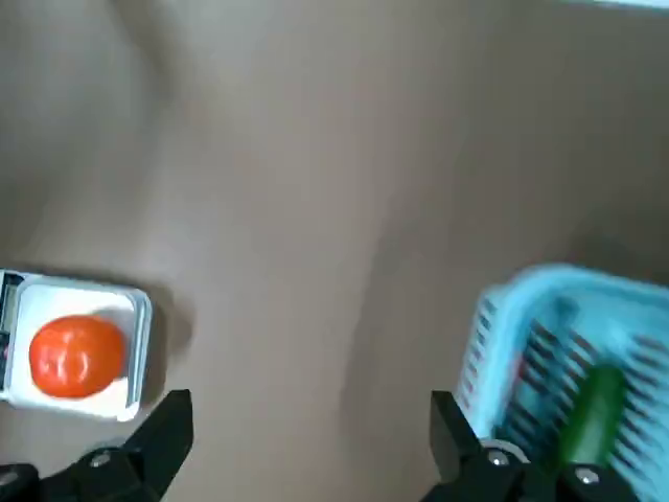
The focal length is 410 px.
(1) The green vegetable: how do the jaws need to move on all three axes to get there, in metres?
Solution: right 0.257 m / down 0.158 m / forward 0.227 m
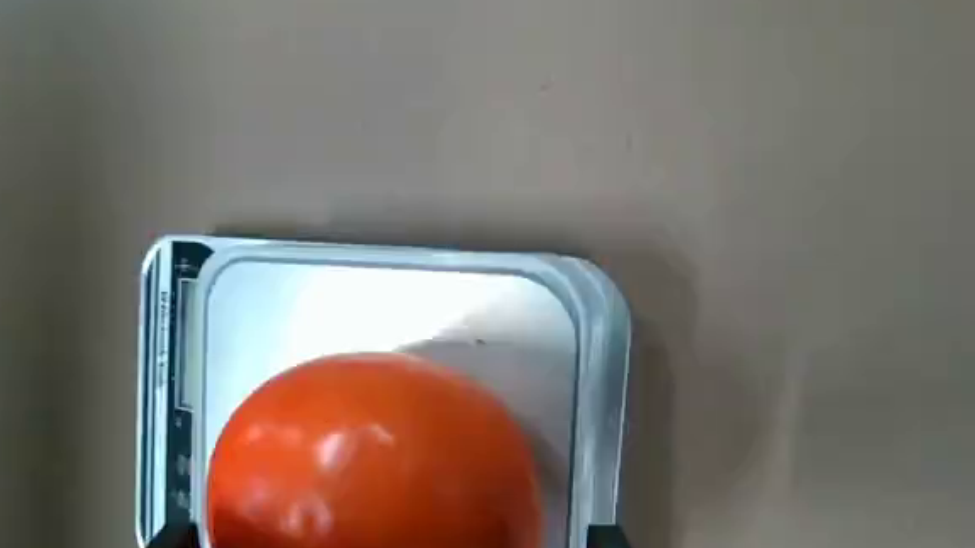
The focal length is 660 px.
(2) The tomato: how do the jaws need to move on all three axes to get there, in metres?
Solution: left 0.004 m / up 0.013 m / back 0.018 m
